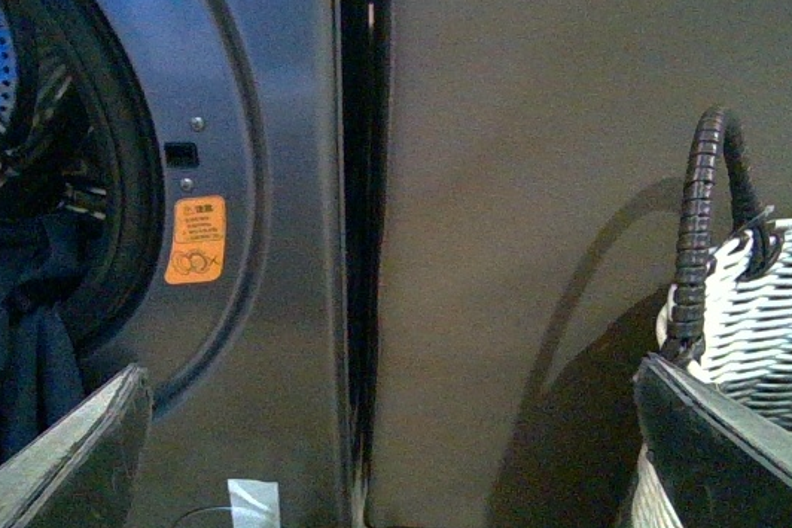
What side-to-side motion aligns the claw with the woven white basket near (746, 339) in centimetres? Digits only. Positive means right.
Answer:
25.9
The woven white basket near (746, 339) is how far from the camera in centimetres? Digits only.
Answer:
37.7
